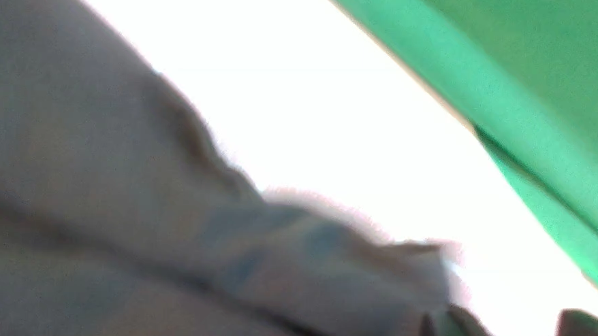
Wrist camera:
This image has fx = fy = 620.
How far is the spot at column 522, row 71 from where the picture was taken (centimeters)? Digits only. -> 23
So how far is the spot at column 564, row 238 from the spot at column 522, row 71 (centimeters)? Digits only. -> 7
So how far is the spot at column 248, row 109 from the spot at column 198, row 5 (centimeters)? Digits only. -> 4
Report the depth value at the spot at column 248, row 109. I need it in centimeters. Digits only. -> 21
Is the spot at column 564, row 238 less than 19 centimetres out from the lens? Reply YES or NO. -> NO
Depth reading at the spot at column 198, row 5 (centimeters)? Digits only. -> 21
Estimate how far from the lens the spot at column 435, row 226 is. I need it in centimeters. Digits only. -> 22
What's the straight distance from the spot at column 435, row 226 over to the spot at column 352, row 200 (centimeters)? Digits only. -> 3
